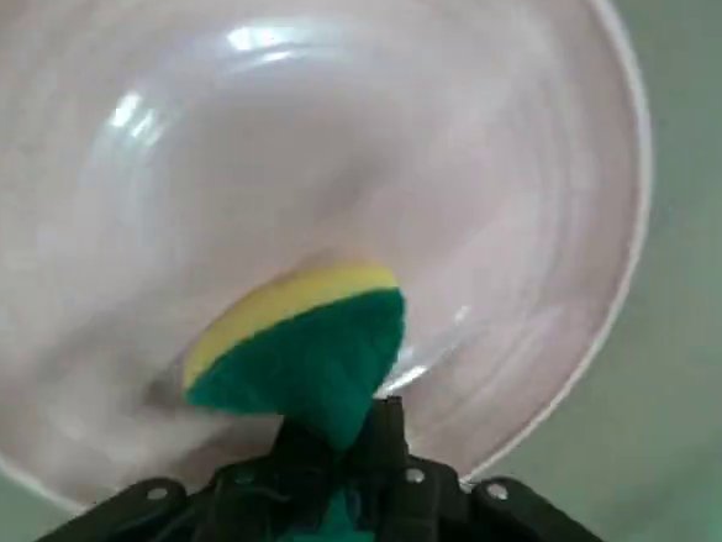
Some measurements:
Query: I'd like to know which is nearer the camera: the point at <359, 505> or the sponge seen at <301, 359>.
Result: point at <359, 505>
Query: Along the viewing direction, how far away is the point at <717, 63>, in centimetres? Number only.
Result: 15.7
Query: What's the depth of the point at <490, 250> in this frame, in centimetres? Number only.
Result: 16.3
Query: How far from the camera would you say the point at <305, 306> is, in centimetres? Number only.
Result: 14.4
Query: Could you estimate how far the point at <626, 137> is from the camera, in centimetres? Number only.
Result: 13.7
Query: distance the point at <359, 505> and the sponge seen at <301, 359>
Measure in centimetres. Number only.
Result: 4.2
